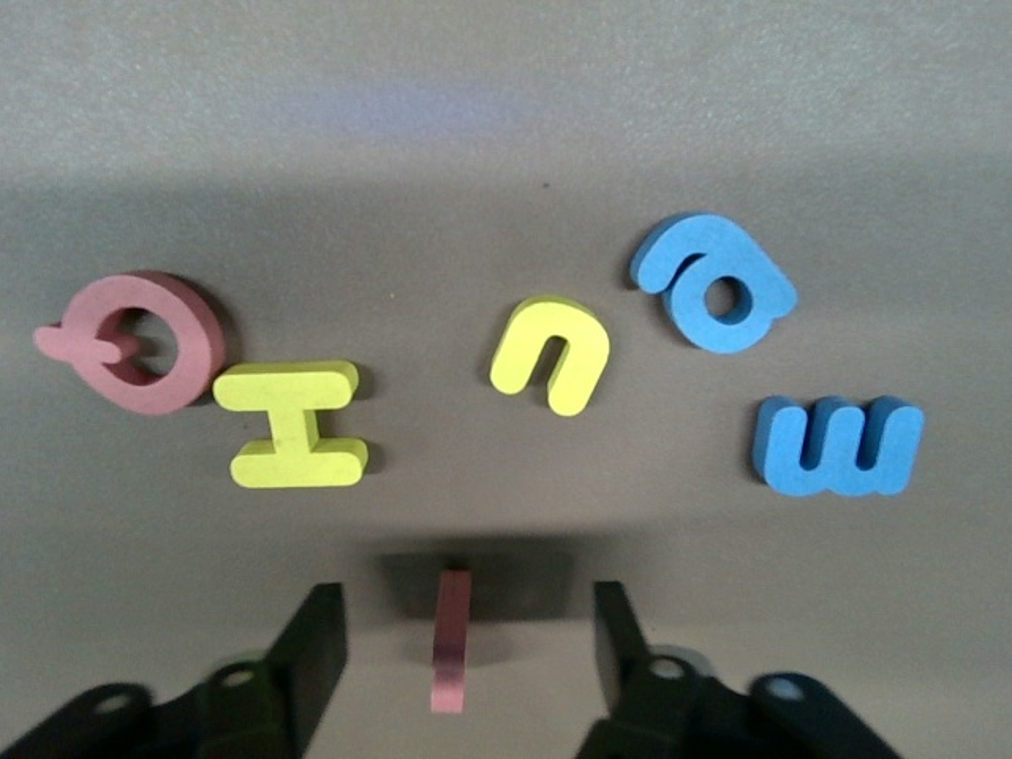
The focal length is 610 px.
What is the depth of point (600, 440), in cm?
15.2
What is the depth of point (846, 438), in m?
0.14
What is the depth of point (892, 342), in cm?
14.4
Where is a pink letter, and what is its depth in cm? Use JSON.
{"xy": [449, 638], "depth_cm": 15.2}
